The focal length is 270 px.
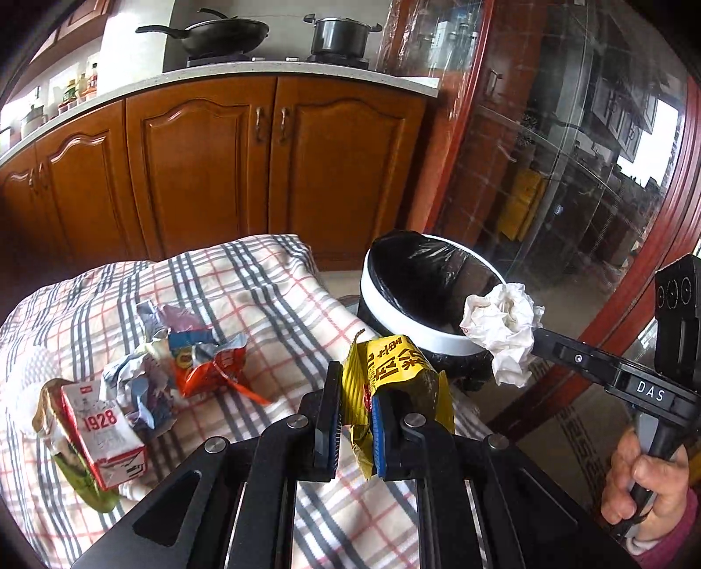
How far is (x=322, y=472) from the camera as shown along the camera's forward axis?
0.064m

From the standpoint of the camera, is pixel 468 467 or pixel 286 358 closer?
pixel 468 467

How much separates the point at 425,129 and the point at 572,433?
0.967m

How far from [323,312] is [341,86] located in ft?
2.217

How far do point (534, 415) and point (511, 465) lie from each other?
57.7cm

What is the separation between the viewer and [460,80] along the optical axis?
613 mm

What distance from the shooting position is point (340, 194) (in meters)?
0.859

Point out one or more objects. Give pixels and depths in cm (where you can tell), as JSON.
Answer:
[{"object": "checked tablecloth", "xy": [263, 298], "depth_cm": 28.7}, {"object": "white foam net", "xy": [30, 372]}, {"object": "glass door", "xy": [570, 175]}, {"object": "yellow snack wrapper", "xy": [395, 372], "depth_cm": 10.0}]

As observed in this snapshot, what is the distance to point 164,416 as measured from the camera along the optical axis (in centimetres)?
14.5

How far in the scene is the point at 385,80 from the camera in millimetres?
610

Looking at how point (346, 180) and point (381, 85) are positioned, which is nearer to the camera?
point (381, 85)

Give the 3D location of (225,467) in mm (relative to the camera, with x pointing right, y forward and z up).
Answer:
(-35, 58, -50)

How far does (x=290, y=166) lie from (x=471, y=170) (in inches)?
20.37

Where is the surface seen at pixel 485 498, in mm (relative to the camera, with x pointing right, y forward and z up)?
(35, 49, -56)

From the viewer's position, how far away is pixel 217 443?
2.52 inches

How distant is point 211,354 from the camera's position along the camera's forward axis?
0.595ft

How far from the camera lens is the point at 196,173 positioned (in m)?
0.672

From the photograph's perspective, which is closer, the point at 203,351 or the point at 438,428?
the point at 438,428
